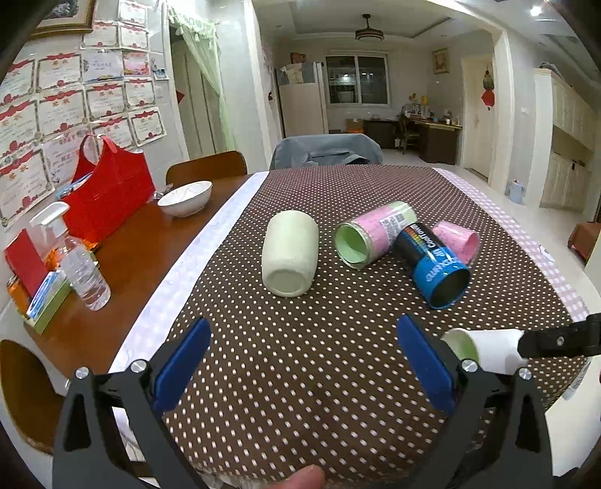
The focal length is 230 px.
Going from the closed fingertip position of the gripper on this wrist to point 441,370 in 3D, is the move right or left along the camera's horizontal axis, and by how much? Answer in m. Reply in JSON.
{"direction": "right", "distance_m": 0.051}

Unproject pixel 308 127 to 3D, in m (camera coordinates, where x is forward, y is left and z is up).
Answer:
(3.451, -0.128, 2.056)

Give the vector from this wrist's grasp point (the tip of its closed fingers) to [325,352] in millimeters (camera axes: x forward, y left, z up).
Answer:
(92, -25, -68)

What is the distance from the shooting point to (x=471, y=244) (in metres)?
0.28

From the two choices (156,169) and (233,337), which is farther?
(156,169)

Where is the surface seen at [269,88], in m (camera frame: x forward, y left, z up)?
(2.346, 0.390, 2.037)

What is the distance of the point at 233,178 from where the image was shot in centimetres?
80.4

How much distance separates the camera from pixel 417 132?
11.612ft

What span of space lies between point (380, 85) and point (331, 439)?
550.0 cm

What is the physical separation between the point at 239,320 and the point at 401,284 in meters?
0.21

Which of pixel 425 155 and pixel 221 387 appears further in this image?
pixel 425 155

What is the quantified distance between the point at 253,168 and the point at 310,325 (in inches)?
93.83

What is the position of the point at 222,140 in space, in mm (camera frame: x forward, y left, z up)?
(2092, 808, 1141)

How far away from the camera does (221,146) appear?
212.1cm

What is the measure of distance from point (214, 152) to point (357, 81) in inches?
147.59

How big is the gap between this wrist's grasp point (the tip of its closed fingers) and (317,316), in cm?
14.0

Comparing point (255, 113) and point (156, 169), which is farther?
point (255, 113)

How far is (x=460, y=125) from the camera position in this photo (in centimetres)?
286.6

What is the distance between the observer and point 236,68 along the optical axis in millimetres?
1720

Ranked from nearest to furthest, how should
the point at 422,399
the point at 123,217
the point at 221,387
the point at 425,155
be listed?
the point at 422,399, the point at 221,387, the point at 123,217, the point at 425,155

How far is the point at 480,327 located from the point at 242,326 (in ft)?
0.96

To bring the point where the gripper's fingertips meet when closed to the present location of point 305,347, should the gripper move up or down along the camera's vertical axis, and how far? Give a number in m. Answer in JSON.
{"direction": "down", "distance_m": 0.065}

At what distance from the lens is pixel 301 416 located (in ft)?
0.55

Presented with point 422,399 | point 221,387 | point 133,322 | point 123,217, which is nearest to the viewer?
point 422,399

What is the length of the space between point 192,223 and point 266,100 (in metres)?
2.20

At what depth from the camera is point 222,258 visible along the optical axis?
385 mm

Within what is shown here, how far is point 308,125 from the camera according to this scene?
3.42 meters
